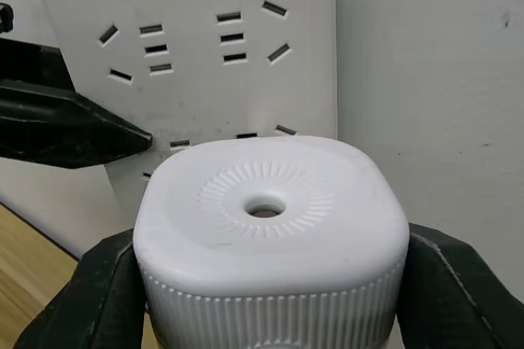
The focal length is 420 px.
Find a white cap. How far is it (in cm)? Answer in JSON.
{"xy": [271, 309], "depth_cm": 7.1}
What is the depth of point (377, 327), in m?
0.08
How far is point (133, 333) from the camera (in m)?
0.08
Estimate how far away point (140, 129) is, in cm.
15.3
